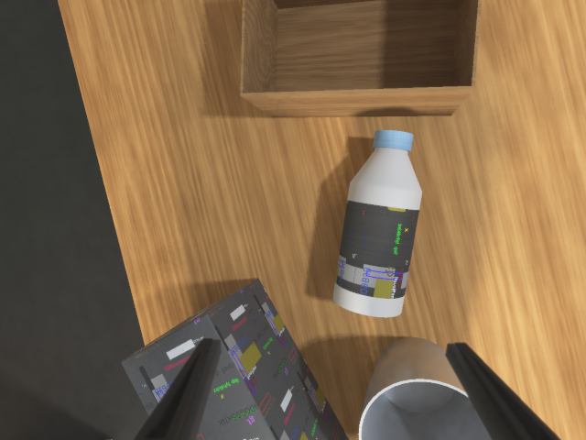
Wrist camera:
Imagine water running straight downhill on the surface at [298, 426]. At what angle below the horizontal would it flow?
90°
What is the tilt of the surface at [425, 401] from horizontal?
0°
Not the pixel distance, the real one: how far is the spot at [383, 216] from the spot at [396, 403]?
18 centimeters
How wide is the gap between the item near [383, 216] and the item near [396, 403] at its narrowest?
3 centimeters
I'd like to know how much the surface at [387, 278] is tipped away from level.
26°
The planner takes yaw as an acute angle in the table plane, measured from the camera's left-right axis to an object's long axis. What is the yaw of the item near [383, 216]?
82°
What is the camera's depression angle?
75°
